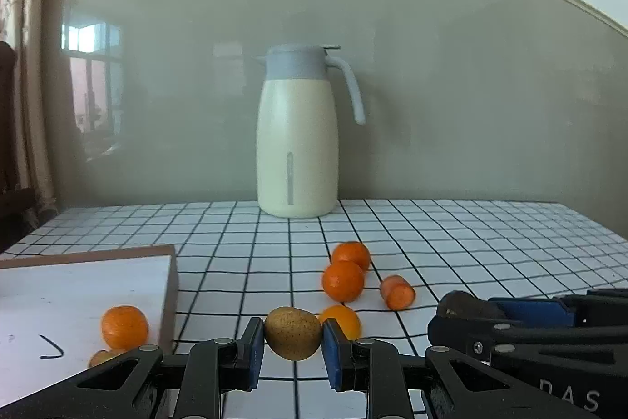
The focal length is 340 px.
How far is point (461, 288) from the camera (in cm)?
33.2
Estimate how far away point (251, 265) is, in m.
0.39
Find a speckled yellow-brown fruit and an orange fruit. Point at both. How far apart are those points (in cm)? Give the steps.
Speckled yellow-brown fruit: pixel (292, 331), depth ≈ 13.9 cm
Orange fruit: pixel (343, 280), depth ≈ 30.2 cm
Difference across the image ≈ 4.5 cm
Depth difference = 30.2 - 13.9 = 16.3 cm
Distance = sqrt(difference across the image^2 + depth difference^2) = sqrt(4.5^2 + 16.3^2) = 16.9 cm
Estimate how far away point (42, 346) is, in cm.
23.0
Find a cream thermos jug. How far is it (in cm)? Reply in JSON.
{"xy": [297, 139], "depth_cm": 48.6}
